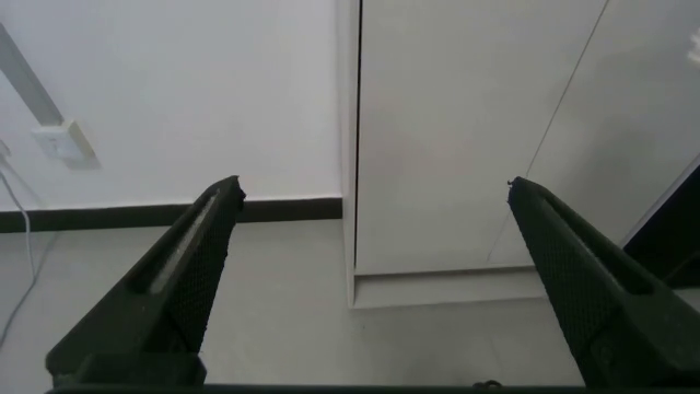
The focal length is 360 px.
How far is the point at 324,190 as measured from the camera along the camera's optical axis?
940mm

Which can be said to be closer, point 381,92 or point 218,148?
point 381,92

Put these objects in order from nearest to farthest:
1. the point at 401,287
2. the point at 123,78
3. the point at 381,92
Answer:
the point at 381,92
the point at 123,78
the point at 401,287

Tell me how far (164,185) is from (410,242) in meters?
0.630

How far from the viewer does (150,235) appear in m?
0.947

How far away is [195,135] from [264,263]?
13.77 inches

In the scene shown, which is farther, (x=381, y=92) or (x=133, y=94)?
(x=133, y=94)

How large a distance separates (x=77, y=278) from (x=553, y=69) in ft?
3.516

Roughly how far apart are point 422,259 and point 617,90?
409mm

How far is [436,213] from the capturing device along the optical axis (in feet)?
1.980

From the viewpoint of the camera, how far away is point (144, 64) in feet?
2.263

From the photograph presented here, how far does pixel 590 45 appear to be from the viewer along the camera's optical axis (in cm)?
42.2

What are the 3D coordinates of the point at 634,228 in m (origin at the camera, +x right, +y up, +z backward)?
(0.555, -0.047, -0.666)

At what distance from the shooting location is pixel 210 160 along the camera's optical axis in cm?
84.7

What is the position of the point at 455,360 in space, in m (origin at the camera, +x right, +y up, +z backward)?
(0.235, -0.336, -0.752)

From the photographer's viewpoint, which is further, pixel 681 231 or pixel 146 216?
pixel 146 216

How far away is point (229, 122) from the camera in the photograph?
2.579ft

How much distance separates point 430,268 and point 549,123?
0.351m

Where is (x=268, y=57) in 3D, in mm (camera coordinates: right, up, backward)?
(-153, 289, -700)

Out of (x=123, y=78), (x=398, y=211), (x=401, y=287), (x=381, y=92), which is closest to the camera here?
(x=381, y=92)

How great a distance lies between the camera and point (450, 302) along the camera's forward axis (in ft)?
2.767

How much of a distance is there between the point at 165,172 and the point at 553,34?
829 mm

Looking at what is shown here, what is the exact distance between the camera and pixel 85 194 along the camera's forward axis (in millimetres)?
887
